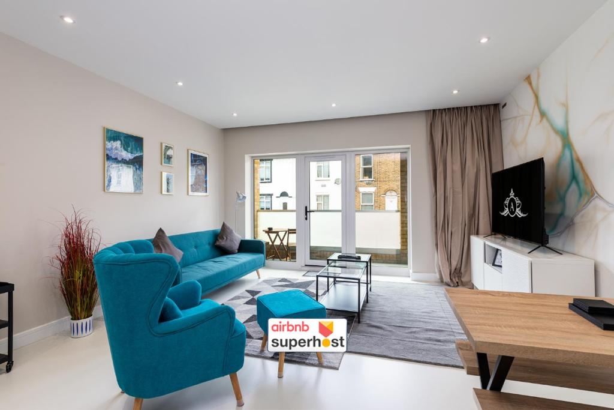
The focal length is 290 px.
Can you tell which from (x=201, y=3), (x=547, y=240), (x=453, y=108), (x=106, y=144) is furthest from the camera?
(x=453, y=108)

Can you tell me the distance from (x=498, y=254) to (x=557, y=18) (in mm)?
2311

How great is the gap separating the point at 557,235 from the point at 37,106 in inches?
198

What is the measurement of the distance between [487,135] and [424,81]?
4.96ft

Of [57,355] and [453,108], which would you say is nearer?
[57,355]

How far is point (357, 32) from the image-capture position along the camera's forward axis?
2496 millimetres

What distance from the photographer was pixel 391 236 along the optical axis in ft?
16.3

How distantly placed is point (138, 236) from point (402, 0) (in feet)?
12.4

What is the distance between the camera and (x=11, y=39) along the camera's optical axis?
2.53 m

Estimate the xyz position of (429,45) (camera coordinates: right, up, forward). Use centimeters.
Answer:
(113, 146, 270)

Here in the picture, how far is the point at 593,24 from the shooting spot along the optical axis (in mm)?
2275

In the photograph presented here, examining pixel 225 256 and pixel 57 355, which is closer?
pixel 57 355

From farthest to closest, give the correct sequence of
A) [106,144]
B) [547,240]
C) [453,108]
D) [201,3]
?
1. [453,108]
2. [106,144]
3. [547,240]
4. [201,3]

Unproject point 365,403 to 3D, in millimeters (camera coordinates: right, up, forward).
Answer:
(355, -1204, 1782)

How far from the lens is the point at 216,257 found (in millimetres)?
4594

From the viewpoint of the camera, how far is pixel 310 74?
3.28 m

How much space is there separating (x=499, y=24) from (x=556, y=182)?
5.14ft

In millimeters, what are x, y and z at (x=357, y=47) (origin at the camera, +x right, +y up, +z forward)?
(465, 1460, 2730)

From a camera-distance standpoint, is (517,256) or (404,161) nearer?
(517,256)

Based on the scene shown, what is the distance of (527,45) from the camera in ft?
8.85

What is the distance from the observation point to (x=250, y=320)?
118 inches

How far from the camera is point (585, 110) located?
7.89 ft

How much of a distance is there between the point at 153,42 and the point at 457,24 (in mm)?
2606
